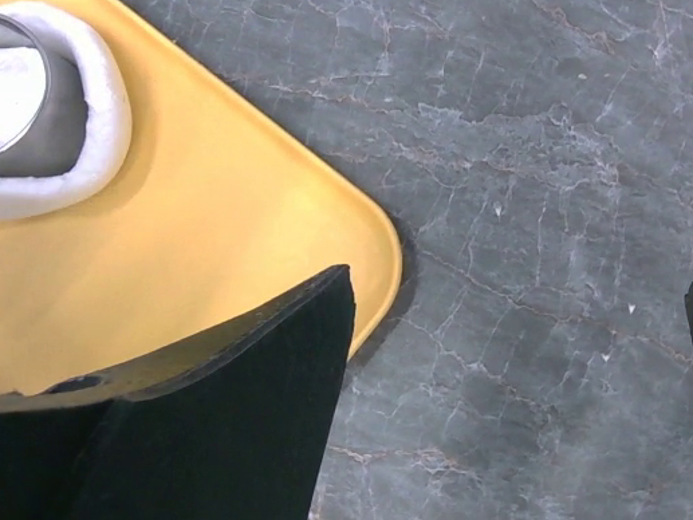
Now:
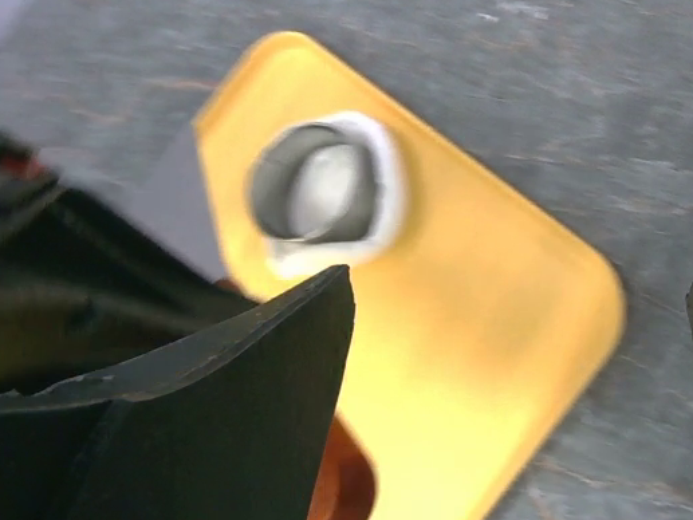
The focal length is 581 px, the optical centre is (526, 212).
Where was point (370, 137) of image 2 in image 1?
[70, 41]
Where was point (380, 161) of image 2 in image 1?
[85, 74]
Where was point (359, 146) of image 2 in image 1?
[54, 52]
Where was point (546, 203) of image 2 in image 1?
[317, 145]
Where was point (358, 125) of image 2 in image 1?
[50, 23]
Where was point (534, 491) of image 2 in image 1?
hidden
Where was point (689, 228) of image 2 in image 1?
[476, 183]
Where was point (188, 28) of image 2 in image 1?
out of view
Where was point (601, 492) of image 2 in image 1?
[369, 465]
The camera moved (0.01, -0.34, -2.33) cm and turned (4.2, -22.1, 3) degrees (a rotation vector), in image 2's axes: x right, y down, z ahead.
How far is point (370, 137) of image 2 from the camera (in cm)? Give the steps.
Match in image 1: (70, 41)
Lens distortion: small
With the camera's turn undone = (70, 41) rotated by (-4.2, 22.1, -3) degrees = (358, 127)
Parallax in x = 358 - 370 = -12 px
Pixels from centre = 358 - 526 = -168 px
Depth = (focal length * move right - pixels from centre * move ahead) / parallax = (581 * 0.01 - (-168) * (-2.33)) / (-12) = (5.81 - 391.44) / (-12) = -385.63 / (-12) = 32.1 cm
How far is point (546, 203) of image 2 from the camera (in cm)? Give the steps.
Match in image 1: (317, 145)
Lens distortion: small
With the camera's turn undone = (317, 145) rotated by (-4.2, 22.1, -3) degrees = (548, 196)
Parallax in y = 196 - 203 = -7 px, too small to triangulate
Estimated depth ~ 30.1 cm
